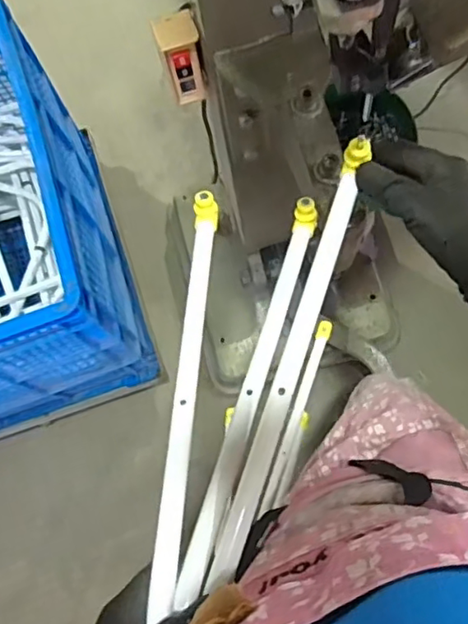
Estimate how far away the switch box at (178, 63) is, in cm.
72.0
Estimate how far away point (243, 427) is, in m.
0.454
